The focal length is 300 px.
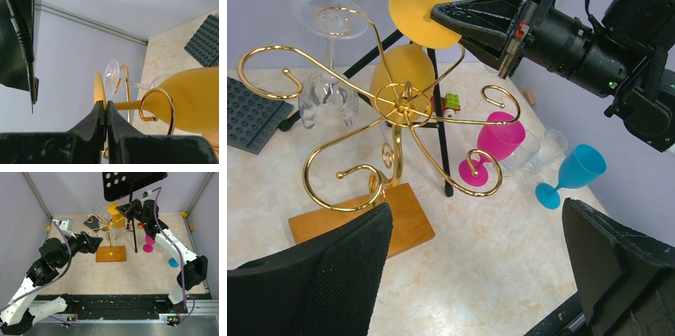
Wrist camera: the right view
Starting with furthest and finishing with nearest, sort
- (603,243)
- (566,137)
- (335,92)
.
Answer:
(566,137) > (335,92) > (603,243)

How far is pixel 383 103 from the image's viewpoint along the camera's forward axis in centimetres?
30.8

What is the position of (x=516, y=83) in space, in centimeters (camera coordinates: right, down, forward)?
(23.5, -30.1, 106.1)

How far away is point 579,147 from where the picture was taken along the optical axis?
65.1cm

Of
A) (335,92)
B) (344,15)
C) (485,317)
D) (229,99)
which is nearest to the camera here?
(344,15)

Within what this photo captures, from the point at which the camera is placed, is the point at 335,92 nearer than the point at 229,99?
Yes

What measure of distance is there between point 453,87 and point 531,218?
16.58 inches

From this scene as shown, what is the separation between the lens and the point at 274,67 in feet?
2.224

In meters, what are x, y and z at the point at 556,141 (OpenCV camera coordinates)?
(0.256, -0.064, 0.712)

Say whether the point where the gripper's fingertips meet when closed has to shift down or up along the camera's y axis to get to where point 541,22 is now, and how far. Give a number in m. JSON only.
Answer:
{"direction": "up", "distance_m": 0.158}

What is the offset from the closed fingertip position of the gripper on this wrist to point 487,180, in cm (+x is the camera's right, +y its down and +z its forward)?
(7.3, 1.0, 56.5)

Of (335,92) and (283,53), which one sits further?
(283,53)

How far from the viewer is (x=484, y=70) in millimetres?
957

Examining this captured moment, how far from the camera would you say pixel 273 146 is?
1.907ft

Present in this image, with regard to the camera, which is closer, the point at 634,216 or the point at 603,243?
the point at 603,243

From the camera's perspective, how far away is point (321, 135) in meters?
0.628

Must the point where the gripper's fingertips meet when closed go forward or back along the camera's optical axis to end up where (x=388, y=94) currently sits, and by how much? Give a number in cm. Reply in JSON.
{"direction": "forward", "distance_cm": 16.2}

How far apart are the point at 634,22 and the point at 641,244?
25.7 centimetres

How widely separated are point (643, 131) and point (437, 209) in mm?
419

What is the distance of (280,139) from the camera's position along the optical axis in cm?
59.3

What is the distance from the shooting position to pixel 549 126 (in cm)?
98.2

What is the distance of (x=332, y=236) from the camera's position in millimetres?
103

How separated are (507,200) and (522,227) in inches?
2.78

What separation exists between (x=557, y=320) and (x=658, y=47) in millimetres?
526

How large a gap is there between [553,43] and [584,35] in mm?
34

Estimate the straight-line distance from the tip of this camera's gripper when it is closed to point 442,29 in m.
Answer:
0.222

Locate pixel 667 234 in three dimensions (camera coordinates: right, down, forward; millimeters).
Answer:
(572, 177, 740)
